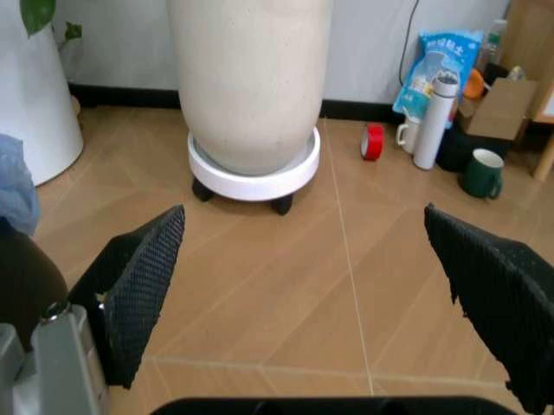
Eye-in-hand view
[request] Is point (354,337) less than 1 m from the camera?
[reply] yep
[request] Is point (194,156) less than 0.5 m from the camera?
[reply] nope
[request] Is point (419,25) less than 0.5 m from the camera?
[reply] nope
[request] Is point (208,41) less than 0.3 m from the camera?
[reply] nope
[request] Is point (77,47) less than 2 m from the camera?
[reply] yep
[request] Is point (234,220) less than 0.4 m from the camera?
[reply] nope
